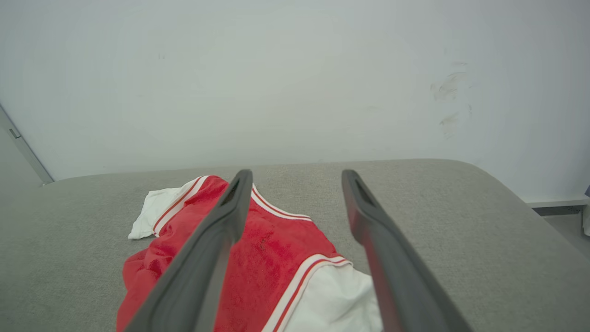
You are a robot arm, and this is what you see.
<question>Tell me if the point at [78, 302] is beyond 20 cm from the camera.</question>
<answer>yes</answer>
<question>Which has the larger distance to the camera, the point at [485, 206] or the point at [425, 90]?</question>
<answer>the point at [425, 90]</answer>
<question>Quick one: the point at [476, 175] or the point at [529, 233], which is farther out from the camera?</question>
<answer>the point at [476, 175]</answer>
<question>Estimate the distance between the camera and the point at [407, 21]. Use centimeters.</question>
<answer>51.0 cm</answer>
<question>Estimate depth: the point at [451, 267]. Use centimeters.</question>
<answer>25.7 cm</answer>
